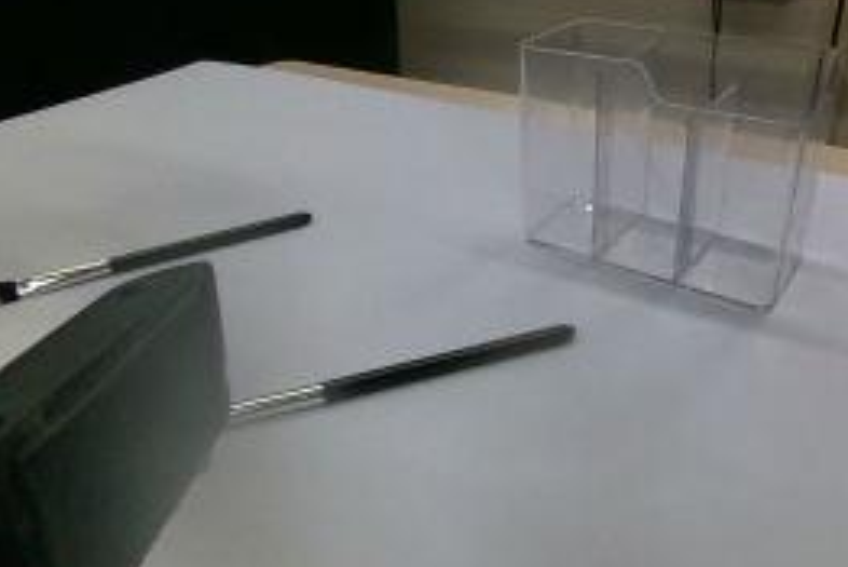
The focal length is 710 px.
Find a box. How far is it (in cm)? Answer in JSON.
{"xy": [674, 121], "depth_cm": 28.6}
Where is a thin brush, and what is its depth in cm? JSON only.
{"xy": [4, 293], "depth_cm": 32.7}
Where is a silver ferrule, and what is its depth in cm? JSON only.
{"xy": [69, 277], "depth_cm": 34.3}
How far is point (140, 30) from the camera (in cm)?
110.0
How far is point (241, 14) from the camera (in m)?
1.267
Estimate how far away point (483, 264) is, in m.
0.345
